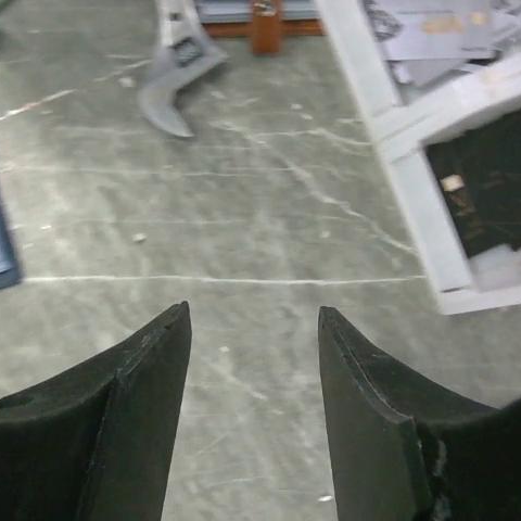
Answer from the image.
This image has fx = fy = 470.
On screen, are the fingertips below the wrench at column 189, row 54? yes
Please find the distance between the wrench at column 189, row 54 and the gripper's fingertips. 240 millimetres
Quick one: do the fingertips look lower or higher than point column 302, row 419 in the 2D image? higher
